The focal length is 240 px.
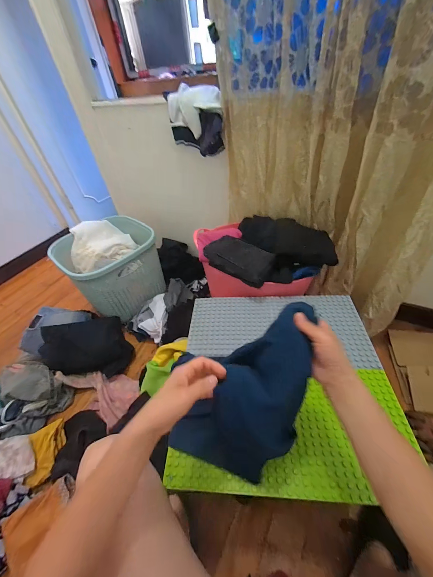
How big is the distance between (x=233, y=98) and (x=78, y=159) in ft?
4.420

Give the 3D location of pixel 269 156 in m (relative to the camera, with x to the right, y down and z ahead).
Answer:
(0.187, -0.462, 0.823)

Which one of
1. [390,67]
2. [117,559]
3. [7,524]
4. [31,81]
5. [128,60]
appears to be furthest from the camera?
[128,60]

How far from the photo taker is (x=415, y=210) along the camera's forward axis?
2.137ft

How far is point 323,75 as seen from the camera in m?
0.583

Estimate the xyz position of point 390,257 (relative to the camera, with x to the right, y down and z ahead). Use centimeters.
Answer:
(56.3, -9.9, 76.1)

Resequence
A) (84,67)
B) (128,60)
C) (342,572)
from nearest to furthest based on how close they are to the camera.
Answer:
(342,572) < (84,67) < (128,60)

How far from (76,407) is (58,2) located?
141.6 cm

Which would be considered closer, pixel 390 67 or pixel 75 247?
pixel 390 67

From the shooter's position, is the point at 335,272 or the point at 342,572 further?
the point at 335,272

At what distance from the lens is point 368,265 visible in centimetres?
86.4

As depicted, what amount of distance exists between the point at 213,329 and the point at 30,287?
1.365 metres

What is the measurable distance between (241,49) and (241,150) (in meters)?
0.253

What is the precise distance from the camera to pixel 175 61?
2.108m

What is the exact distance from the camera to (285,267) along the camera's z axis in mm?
749

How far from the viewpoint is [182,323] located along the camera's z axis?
1033 mm

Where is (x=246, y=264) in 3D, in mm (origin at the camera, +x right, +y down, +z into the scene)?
(94, -76, 742)

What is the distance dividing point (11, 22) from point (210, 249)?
1581mm

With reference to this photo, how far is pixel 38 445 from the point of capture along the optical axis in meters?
0.750

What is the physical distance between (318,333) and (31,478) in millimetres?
948

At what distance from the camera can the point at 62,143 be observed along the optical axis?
1.512 meters

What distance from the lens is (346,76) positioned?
0.535m

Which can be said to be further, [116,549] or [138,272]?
[138,272]
